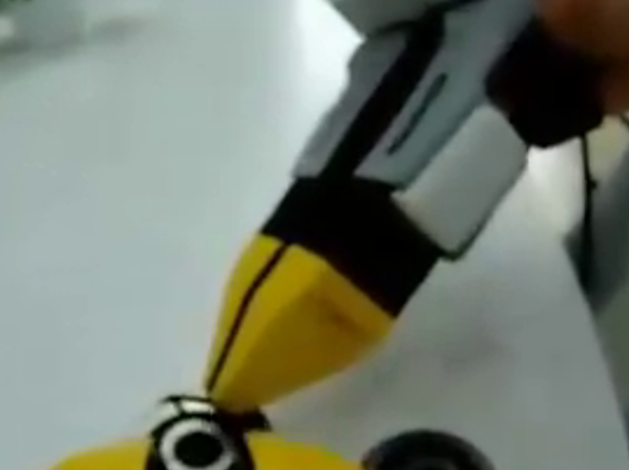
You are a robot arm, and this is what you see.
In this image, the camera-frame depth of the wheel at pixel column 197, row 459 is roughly 12 centimetres.
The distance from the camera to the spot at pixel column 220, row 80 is 46 centimetres.
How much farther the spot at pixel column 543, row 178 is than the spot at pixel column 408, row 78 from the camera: 17 centimetres.
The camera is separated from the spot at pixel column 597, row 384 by 17 centimetres.
